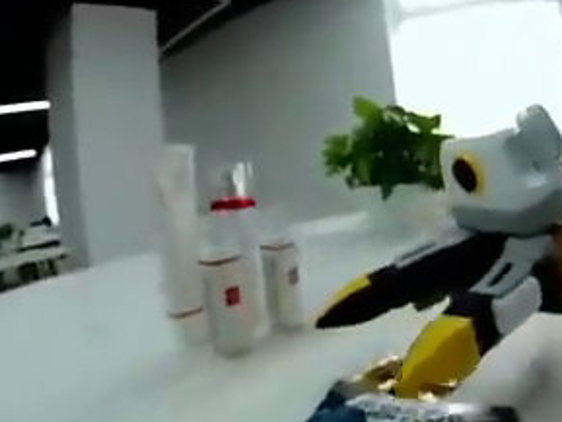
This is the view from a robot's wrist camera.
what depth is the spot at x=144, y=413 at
23.8 cm
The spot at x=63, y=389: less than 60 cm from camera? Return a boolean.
True
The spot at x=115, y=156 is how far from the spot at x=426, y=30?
223.5 cm
